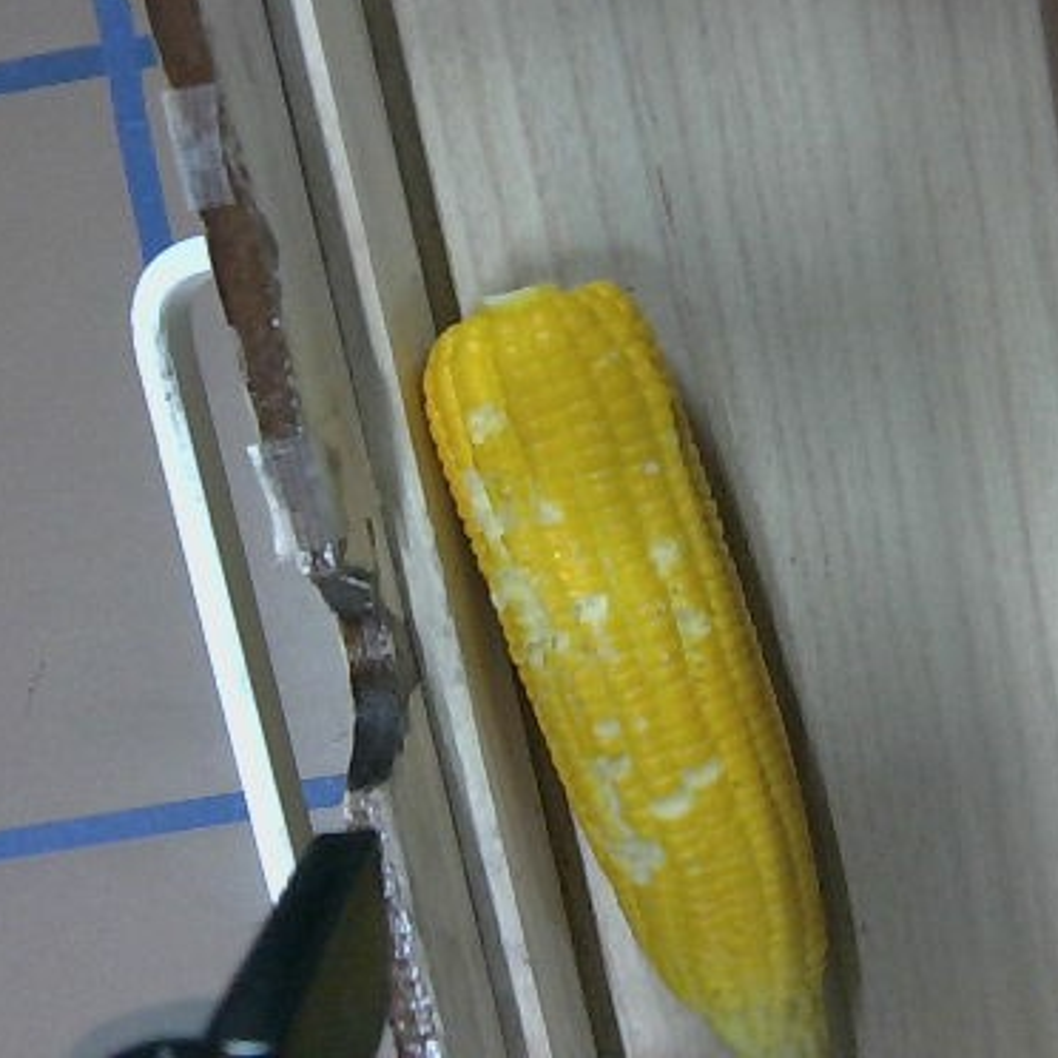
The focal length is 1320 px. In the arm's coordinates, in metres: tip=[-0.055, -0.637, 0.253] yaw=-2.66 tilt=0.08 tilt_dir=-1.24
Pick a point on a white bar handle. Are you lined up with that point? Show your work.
White bar handle: at (174, 274)
Where the gripper would land: (734, 648)
Gap right in the picture: about -0.110 m
Gap up in the picture: about 0.077 m
Picture right, in the arm's axes = (cos(yaw), sin(yaw)) = (cos(-2.66), sin(-2.66)) = (-0.886, -0.463)
Picture up, in the arm's axes = (-sin(yaw), cos(yaw)) = (0.463, -0.886)
Move = gap right * picture right + gap up * picture up = -0.110 * (-0.886, -0.463) + 0.077 * (0.463, -0.886) = (0.133, -0.017) m
Target = tip + move = (-0.055, -0.637) + (0.133, -0.017) = (0.078, -0.654) m
Distance to move = sqrt(0.133^2 + (-0.017)^2) = 0.134 m
Lined up (within 0.02 m)? 0.134 >= 0.02, so no
